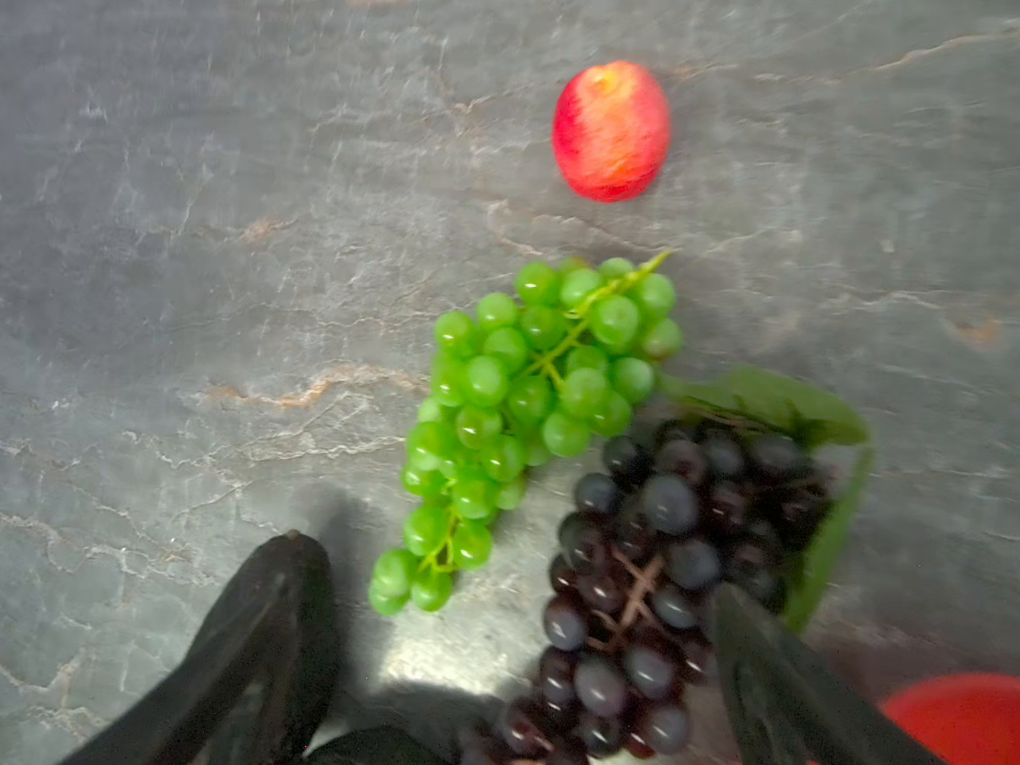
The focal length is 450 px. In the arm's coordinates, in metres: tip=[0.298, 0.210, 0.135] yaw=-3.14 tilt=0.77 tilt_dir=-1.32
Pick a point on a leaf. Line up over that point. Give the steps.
Leaf: pixel (805, 581)
Where the gripper would land: (555, 543)
Gap right in the picture ≈ 0.086 m
Gap up in the picture ≈ -0.004 m
Picture right, in the arm's axes = (cos(yaw), sin(yaw)) = (cos(-3.14), sin(-3.14)) = (-1.000, -0.002)
Picture up, in the arm's axes = (-sin(yaw), cos(yaw)) = (0.002, -1.000)
Move = gap right × picture right + gap up × picture up = 0.086 × (-1.000, -0.002) + (-0.004) × (0.002, -1.000) = (-0.086, 0.004) m
Target = tip + move = (0.298, 0.210) + (-0.086, 0.004) = (0.212, 0.214) m
Distance to move = √((-0.086)² + 0.004²) = 0.086 m
Already lined up (within 0.02 m)? 0.086 ≥ 0.02, so no
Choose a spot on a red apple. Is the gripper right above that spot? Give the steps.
Red apple: pixel (613, 108)
Where the gripper would land: (555, 543)
Gap right in the picture ≈ 0.037 m
Gap up in the picture ≈ 0.174 m
Picture right, in the arm's axes = (cos(yaw), sin(yaw)) = (cos(-3.14), sin(-3.14)) = (-1.000, -0.002)
Picture up, in the arm's axes = (-sin(yaw), cos(yaw)) = (0.002, -1.000)
Move = gap right × picture right + gap up × picture up = 0.037 × (-1.000, -0.002) + 0.174 × (0.002, -1.000) = (-0.037, -0.174) m
Target = tip + move = (0.298, 0.210) + (-0.037, -0.174) = (0.261, 0.036) m
Distance to move = √((-0.037)² + (-0.174)²) = 0.178 m
Lined up (within 0.02 m)? 0.178 ≥ 0.02, so no
